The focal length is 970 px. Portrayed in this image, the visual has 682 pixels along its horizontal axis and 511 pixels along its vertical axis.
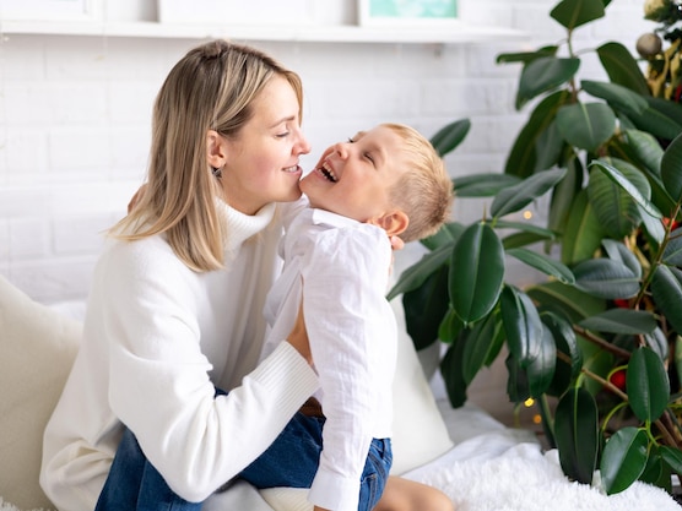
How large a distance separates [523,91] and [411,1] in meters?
0.39

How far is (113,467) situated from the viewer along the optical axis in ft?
4.83

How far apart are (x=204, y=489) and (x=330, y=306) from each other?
31 centimetres

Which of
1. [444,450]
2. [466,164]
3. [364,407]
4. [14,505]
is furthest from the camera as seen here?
[466,164]

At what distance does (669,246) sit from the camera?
1802 mm

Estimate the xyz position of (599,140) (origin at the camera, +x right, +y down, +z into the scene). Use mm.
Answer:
(544, -243, 2056)

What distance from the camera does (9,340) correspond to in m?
1.71

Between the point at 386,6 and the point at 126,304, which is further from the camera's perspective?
the point at 386,6

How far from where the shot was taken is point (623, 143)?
222 cm

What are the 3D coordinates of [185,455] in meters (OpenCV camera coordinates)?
(-0.21, 0.28, 1.34)

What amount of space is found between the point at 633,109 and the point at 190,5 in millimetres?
990

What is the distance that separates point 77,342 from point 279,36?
825 millimetres

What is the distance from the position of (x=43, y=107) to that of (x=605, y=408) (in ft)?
4.69

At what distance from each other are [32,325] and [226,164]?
52 cm

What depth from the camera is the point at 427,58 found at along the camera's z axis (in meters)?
2.45

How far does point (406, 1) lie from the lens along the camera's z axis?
2335mm

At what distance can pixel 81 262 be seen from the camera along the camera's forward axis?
210 cm

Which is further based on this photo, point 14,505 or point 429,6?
point 429,6

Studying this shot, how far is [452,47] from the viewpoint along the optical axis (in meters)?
2.46

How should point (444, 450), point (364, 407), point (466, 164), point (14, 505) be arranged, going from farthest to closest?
point (466, 164) → point (444, 450) → point (14, 505) → point (364, 407)

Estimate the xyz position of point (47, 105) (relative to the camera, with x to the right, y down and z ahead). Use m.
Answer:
(-0.61, -0.31, 2.02)

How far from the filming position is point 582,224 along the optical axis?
2236 mm

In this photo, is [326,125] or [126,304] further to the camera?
[326,125]
